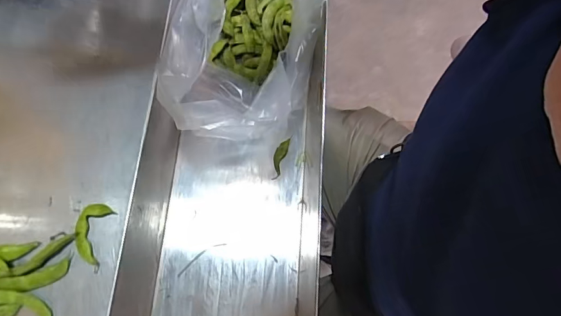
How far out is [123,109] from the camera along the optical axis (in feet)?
1.485

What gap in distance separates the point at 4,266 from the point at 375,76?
3.824 ft

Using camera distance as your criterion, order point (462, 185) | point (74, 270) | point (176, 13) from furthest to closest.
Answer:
point (176, 13), point (74, 270), point (462, 185)

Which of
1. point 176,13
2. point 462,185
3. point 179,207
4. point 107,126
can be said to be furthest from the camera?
point 179,207

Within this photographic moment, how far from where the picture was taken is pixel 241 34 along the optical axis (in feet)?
2.073

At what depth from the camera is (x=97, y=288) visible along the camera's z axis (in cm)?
38.5

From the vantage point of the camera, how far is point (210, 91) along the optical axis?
0.540m

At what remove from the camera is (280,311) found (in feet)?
1.728

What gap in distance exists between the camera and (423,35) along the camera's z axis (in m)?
1.318

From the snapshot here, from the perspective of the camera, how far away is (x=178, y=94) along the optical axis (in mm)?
453

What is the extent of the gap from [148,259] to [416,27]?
1.189m

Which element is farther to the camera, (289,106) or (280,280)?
(280,280)

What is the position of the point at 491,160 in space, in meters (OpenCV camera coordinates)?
(0.155, 0.002, 0.278)

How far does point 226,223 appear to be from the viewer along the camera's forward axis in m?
0.567

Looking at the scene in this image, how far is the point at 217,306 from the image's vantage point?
52.6 centimetres

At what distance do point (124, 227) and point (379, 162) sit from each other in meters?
0.346

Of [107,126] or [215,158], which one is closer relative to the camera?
[107,126]

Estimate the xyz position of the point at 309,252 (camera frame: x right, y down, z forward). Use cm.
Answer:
(4.2, 13.8, 55.6)

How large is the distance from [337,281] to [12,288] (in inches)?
15.62

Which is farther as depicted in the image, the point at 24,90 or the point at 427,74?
the point at 427,74

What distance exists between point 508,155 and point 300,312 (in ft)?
1.178

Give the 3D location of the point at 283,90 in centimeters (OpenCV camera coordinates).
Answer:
(0.4, -9.2, 51.3)

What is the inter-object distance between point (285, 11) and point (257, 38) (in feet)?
0.207
